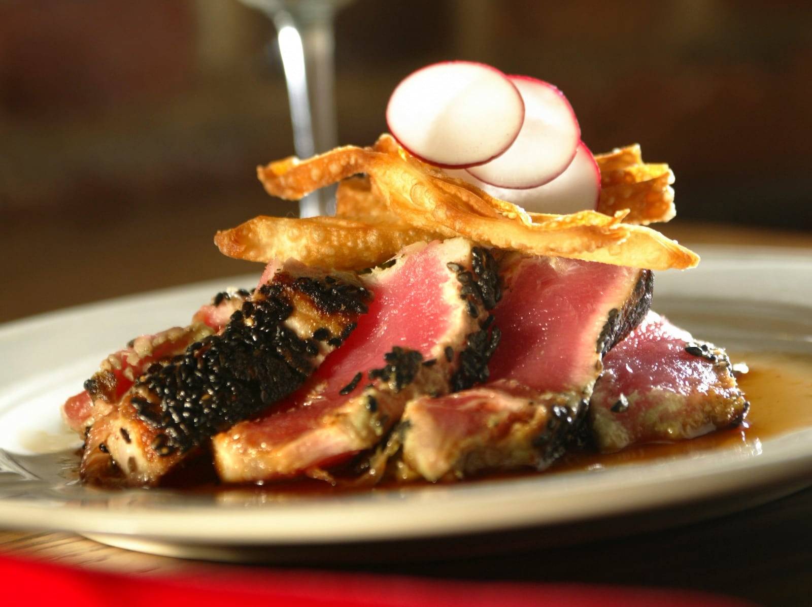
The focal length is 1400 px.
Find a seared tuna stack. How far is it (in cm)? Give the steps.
Pixel: (404, 374)
Endpoints: (68, 403), (716, 349)
Size in the image = √((716 - 68)² + (403 - 349)²) = 650 px
True size ≈ 12.9 cm
Depth = focal length · true size / size in the image = 1400 · 12.9 / 650 = 27.8 cm
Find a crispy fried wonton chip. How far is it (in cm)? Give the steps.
Pixel: (461, 212)
Endpoints: (260, 173), (695, 255)
Size in the image = √((695 - 260)² + (255 - 173)²) = 443 px
True size ≈ 9.0 cm
Depth = focal length · true size / size in the image = 1400 · 9.0 / 443 = 28.4 cm
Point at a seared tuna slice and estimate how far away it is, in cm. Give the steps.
Pixel: (223, 376)
Endpoints: (82, 478), (355, 281)
Size in the image = √((355 - 82)² + (478 - 281)²) = 337 px
True size ≈ 6.6 cm
Depth = focal length · true size / size in the image = 1400 · 6.6 / 337 = 27.4 cm
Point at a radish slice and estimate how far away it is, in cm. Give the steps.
Pixel: (554, 191)
Endpoints: (450, 174), (599, 184)
Size in the image = √((599 - 450)² + (184 - 174)²) = 149 px
True size ≈ 3.3 cm
Depth = focal length · true size / size in the image = 1400 · 3.3 / 149 = 31.0 cm
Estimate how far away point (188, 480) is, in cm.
27.2
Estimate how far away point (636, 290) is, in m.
0.292
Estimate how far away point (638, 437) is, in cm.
27.2
